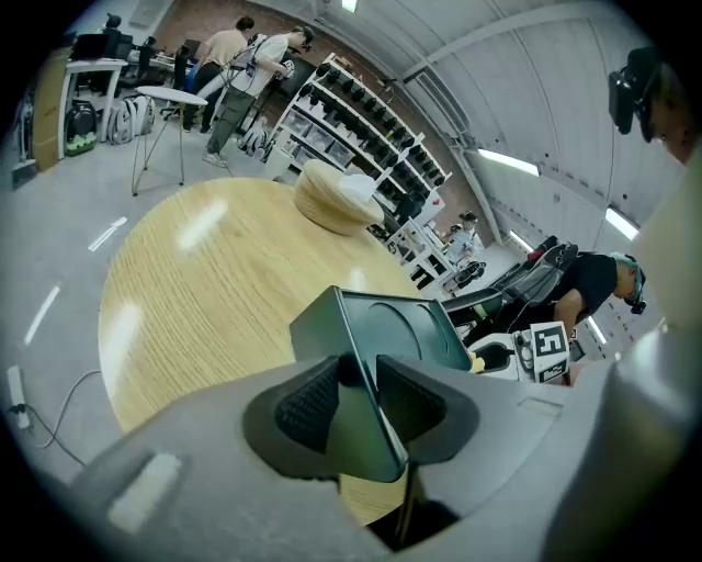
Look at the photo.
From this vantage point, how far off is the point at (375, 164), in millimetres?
2809 millimetres
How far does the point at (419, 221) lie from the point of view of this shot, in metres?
3.819 metres
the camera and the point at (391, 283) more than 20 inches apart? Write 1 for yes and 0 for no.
0
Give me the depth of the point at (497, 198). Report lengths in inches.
142.4 inches
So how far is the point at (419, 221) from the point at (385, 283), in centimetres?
404.1 centimetres
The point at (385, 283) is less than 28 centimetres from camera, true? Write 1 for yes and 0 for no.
0
